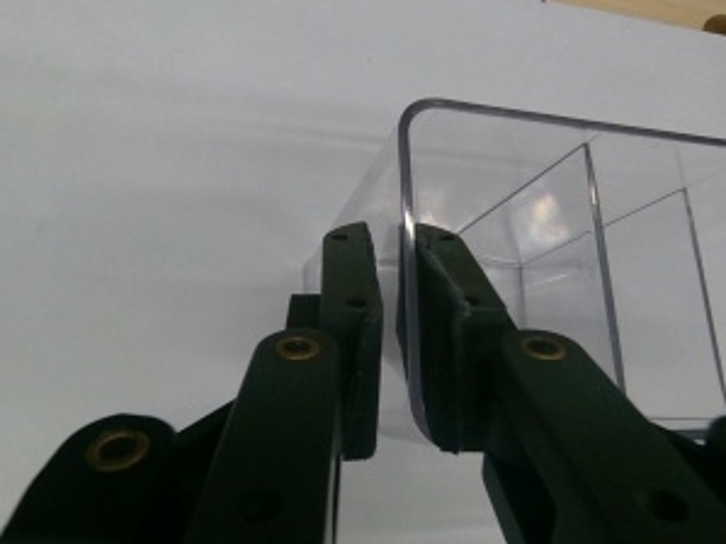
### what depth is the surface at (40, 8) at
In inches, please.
around 7.3 in

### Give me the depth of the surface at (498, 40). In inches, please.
around 9.3 in

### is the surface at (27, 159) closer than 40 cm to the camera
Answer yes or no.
yes

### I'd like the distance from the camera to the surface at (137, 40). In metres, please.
around 0.193 m

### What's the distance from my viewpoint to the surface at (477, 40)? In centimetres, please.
around 23.3 cm

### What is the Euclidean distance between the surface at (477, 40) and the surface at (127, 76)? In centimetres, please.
around 14.7 cm

